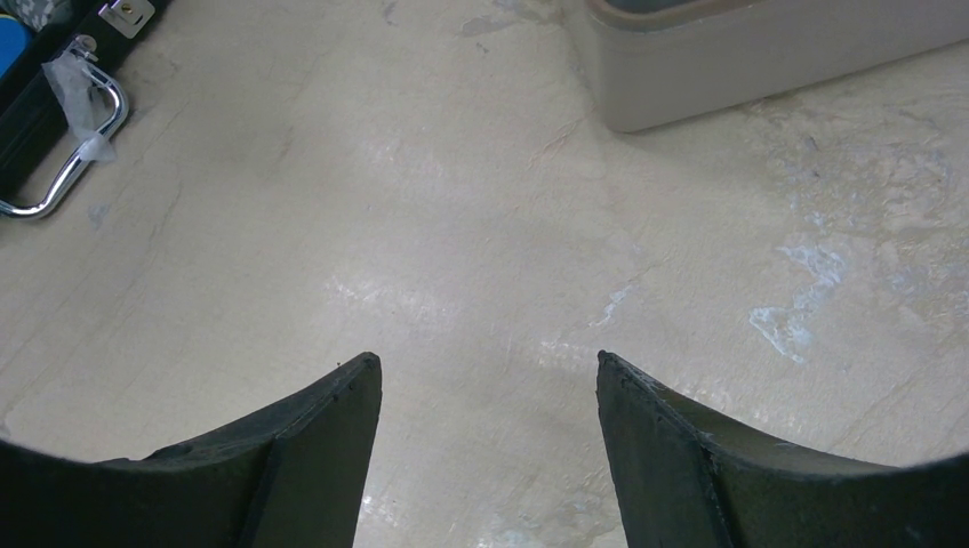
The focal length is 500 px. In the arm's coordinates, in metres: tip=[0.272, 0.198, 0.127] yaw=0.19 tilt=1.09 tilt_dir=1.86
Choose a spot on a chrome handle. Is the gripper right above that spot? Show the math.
Chrome handle: pixel (22, 211)
Going straight down, the gripper lands at: (530, 390)
Gap right in the picture ≈ -0.324 m
Gap up in the picture ≈ 0.113 m
Picture right, in the arm's axes = (cos(yaw), sin(yaw)) = (cos(0.19), sin(0.19)) = (0.982, 0.189)
Picture up, in the arm's axes = (-sin(yaw), cos(yaw)) = (-0.189, 0.982)
Move = gap right × picture right + gap up × picture up = -0.324 × (0.982, 0.189) + 0.113 × (-0.189, 0.982) = (-0.340, 0.050) m
Goal = tip + move = (0.272, 0.198) + (-0.340, 0.050) = (-0.068, 0.248) m
Length of the move = √((-0.340)² + 0.050²) = 0.344 m
Lined up (within 0.02 m)? 0.344 ≥ 0.02, so no
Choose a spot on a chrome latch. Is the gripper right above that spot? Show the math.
Chrome latch: pixel (129, 23)
Going straight down, the gripper lands at: (530, 390)
Gap right in the picture ≈ -0.259 m
Gap up in the picture ≈ 0.239 m
Picture right, in the arm's axes = (cos(yaw), sin(yaw)) = (cos(0.19), sin(0.19)) = (0.982, 0.189)
Picture up, in the arm's axes = (-sin(yaw), cos(yaw)) = (-0.189, 0.982)
Move = gap right × picture right + gap up × picture up = -0.259 × (0.982, 0.189) + 0.239 × (-0.189, 0.982) = (-0.300, 0.186) m
Goal = tip + move = (0.272, 0.198) + (-0.300, 0.186) = (-0.028, 0.384) m
Length of the move = √((-0.300)² + 0.186²) = 0.353 m
Lined up (within 0.02 m)? 0.353 ≥ 0.02, so no
